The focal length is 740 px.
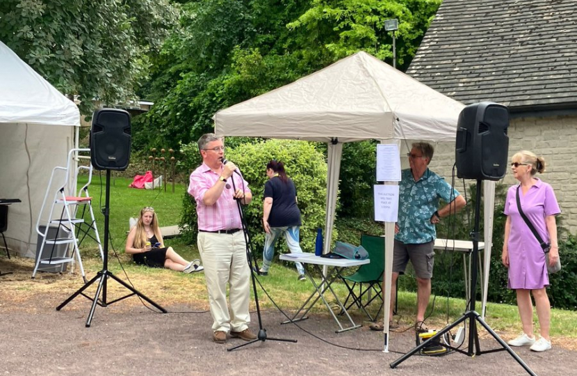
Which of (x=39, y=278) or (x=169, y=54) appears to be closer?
(x=39, y=278)

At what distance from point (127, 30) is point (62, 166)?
3704 millimetres

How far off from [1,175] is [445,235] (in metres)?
8.15

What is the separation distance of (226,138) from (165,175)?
9.88 m

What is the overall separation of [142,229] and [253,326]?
4.29 metres

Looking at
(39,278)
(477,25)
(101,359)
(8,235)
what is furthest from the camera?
(477,25)

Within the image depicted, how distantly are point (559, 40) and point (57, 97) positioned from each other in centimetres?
1058

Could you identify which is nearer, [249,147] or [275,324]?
[275,324]

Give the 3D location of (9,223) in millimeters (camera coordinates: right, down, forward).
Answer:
(-4329, 545, 11484)

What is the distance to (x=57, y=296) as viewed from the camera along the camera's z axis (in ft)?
27.7

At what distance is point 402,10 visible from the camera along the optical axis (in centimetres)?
2070

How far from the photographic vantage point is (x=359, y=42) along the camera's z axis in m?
20.3

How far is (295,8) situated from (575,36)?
10.1 metres

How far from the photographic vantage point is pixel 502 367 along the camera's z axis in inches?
231

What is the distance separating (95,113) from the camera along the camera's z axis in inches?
296

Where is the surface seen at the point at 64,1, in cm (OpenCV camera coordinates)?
(-348, -289, 1152)

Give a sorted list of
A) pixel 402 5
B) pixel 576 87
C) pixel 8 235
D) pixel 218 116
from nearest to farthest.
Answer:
pixel 218 116, pixel 8 235, pixel 576 87, pixel 402 5

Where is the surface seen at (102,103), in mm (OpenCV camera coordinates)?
(-3314, -1505, 13195)

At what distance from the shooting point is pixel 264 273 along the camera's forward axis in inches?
420

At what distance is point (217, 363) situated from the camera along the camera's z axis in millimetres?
5750

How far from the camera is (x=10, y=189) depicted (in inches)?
446

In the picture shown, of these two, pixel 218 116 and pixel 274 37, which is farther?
pixel 274 37

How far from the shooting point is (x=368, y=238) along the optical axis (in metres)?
7.97
